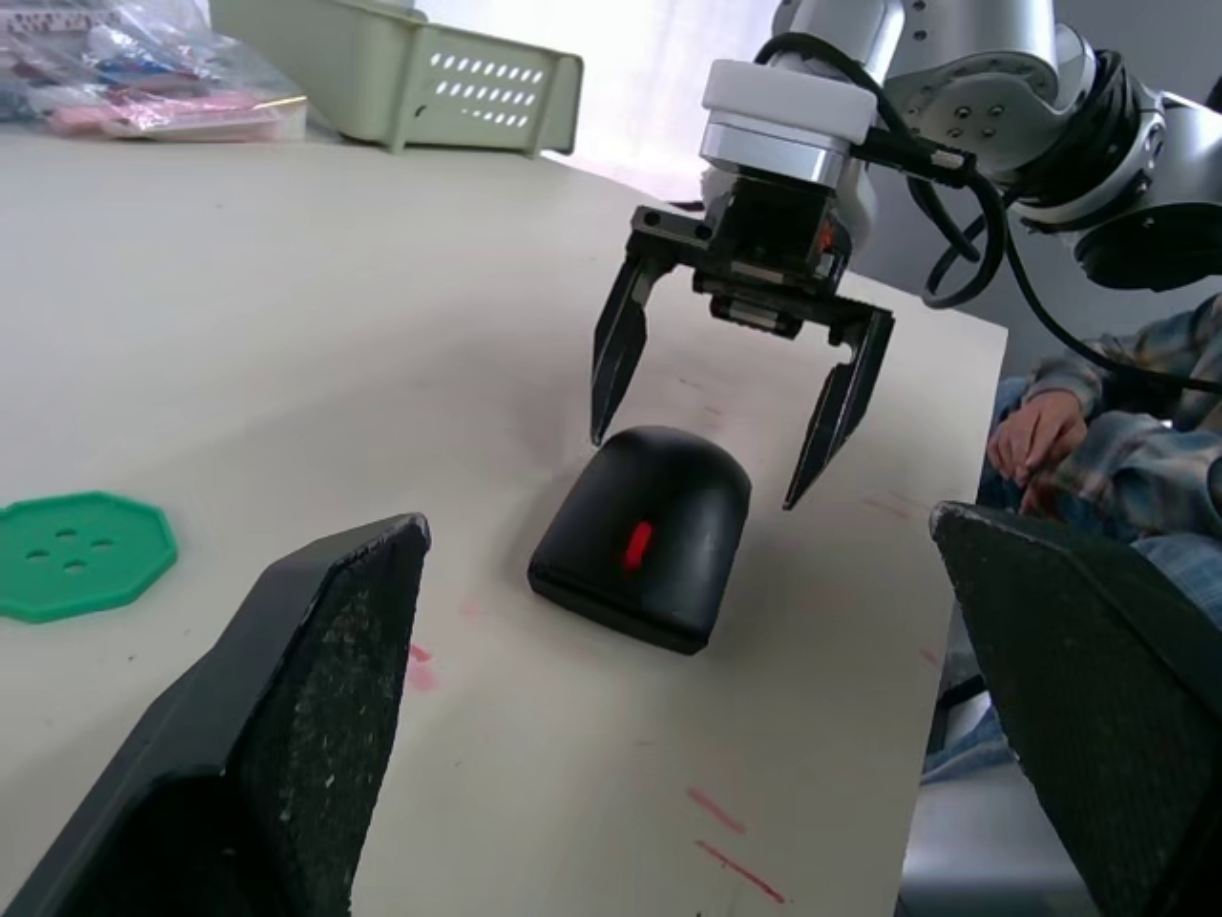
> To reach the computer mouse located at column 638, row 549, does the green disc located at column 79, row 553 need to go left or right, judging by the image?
right
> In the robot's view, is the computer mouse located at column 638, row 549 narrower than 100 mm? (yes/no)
yes
